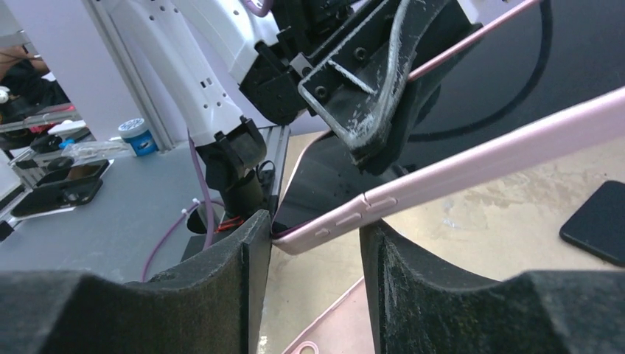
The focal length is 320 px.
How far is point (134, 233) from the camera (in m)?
0.52
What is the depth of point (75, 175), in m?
0.72
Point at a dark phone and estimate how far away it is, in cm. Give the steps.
Location: (88, 171)
Endpoints: (37, 182), (106, 168)
Size in pixels = sqrt((106 - 37)^2 + (182 - 168)^2) = 70 px
Actual size ≈ 16.2 cm
Distance from the camera = focal length * actual size / size in pixels = 320 * 16.2 / 70 = 74.1 cm
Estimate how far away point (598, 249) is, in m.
0.35
